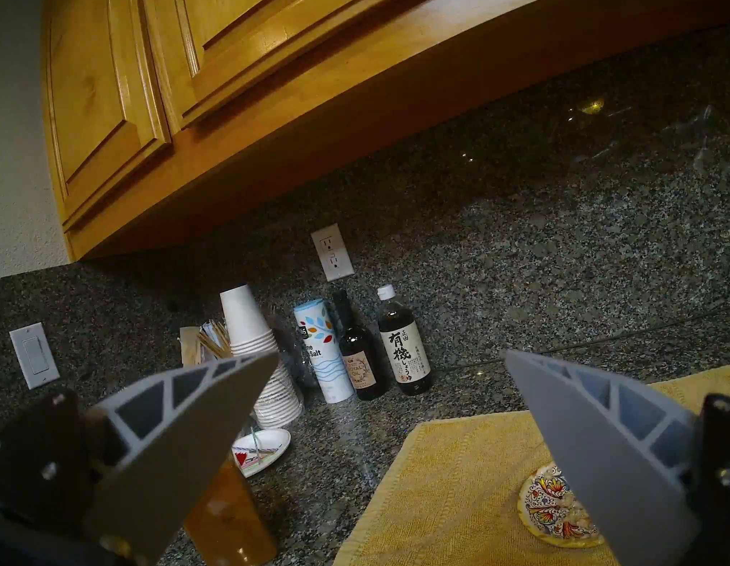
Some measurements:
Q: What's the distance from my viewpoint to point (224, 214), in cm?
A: 77.6 centimeters from the camera.
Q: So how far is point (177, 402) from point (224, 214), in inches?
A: The distance is about 30.3 inches.
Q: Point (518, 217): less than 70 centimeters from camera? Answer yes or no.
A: yes
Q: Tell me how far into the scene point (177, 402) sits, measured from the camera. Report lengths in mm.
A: Looks like 79 millimeters.
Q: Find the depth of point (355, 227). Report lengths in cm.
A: 70.6 centimeters, roughly.
